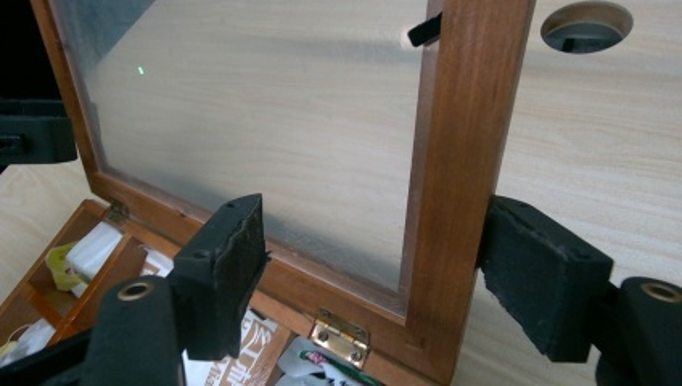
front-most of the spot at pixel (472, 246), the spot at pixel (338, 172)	The spot at pixel (472, 246).
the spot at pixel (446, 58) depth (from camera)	75 mm.
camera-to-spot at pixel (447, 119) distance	78 mm.
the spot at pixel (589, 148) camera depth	189 mm.
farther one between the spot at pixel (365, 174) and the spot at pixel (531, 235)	The spot at pixel (365, 174).
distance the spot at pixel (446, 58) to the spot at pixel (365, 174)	157 mm.
